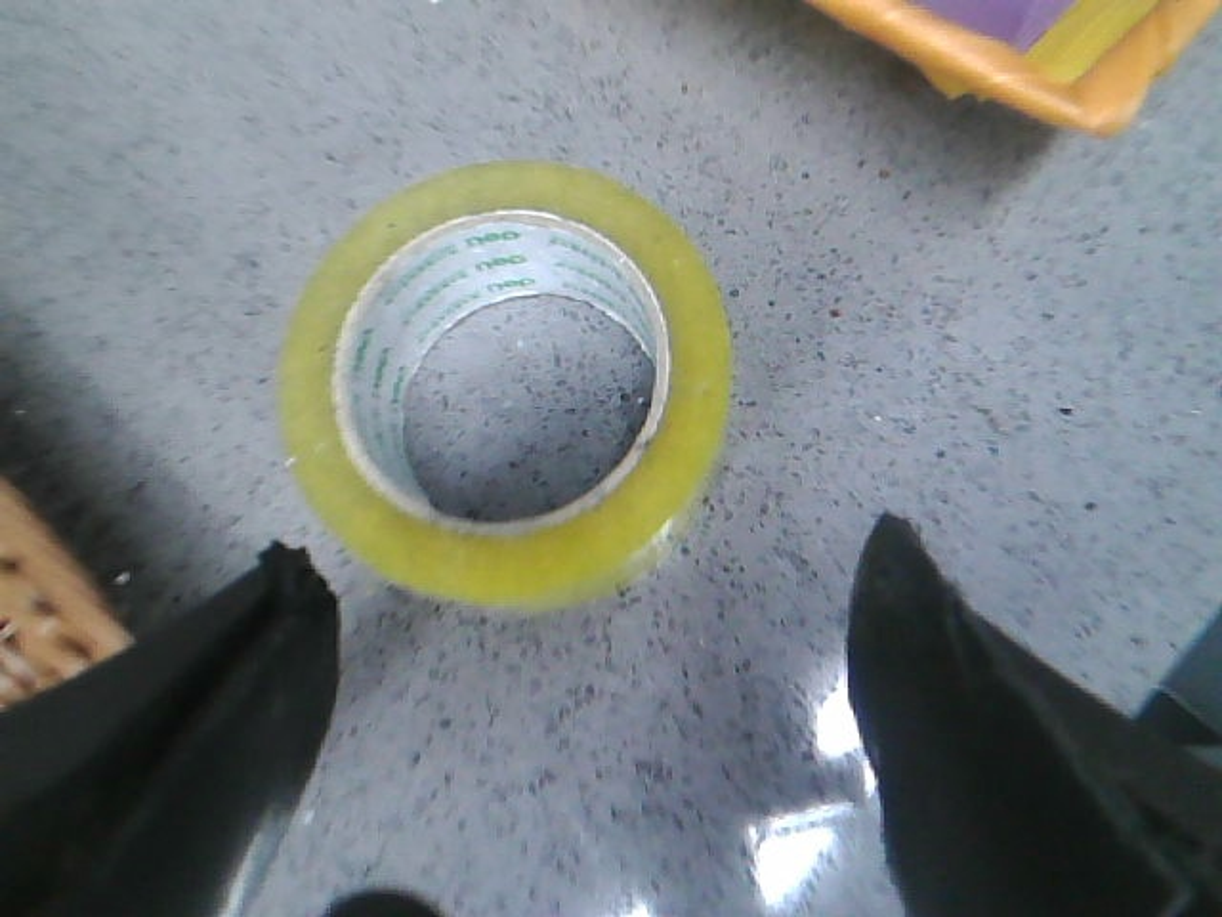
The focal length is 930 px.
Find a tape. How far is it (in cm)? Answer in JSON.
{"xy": [478, 237], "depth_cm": 24.3}
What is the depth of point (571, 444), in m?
0.267
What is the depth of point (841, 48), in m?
0.295
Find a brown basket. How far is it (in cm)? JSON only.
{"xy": [58, 625], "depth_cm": 19.7}
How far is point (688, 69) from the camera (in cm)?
29.7
